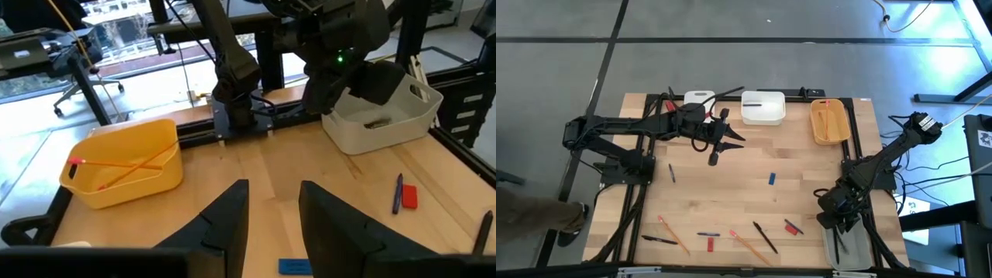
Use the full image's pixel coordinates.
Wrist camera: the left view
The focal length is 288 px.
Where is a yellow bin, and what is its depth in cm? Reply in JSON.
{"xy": [127, 163], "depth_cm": 60.9}
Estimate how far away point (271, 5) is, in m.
0.390
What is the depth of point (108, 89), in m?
2.978
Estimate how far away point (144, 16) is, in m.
3.136
